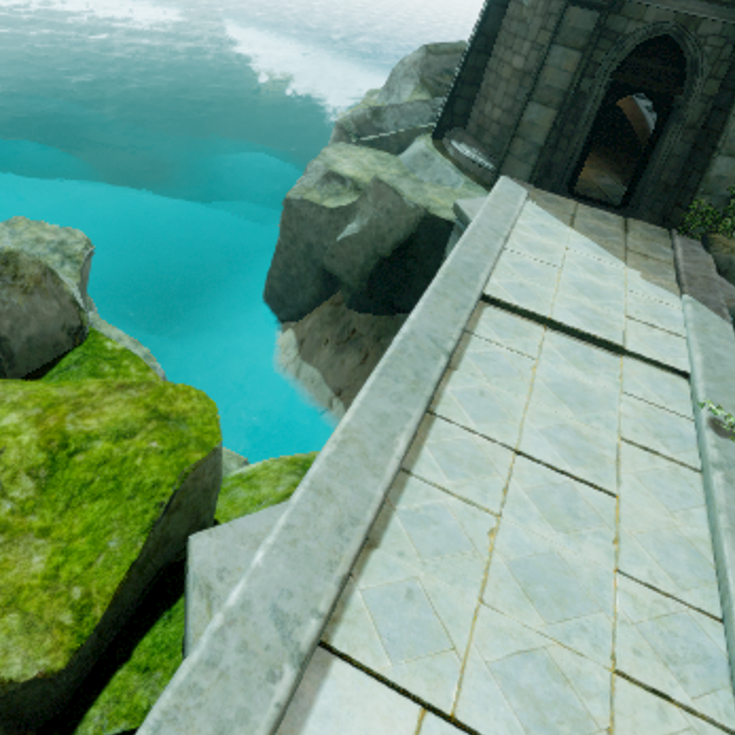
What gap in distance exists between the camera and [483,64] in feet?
53.5

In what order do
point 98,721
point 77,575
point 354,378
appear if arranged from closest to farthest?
1. point 98,721
2. point 77,575
3. point 354,378

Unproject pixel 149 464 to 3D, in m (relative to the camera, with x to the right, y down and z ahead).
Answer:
(-1.92, 0.82, 5.93)

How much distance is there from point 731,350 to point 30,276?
9.45 meters

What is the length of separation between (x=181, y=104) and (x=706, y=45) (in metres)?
55.4

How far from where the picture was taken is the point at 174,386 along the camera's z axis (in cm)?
681

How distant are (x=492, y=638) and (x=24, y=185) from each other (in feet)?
74.9

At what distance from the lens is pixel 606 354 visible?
975 cm

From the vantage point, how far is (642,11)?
12895mm

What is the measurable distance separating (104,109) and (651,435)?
59.8 metres

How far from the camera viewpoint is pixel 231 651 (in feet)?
15.4

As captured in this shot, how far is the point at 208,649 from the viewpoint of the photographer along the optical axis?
465 centimetres

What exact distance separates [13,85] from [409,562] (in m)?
66.3

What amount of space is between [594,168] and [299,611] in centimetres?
1566

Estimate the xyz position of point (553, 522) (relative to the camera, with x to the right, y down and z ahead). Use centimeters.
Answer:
(165, 134, 685)

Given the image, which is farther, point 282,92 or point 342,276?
point 282,92

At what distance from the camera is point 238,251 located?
81.2 ft

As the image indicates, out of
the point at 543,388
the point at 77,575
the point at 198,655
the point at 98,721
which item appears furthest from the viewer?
the point at 543,388

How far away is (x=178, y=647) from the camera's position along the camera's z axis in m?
5.38

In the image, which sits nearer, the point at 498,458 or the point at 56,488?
the point at 56,488

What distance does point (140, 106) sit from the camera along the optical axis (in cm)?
5661

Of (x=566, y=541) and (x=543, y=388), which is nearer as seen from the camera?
(x=566, y=541)

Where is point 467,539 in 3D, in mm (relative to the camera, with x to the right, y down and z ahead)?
(808, 1413, 6366)
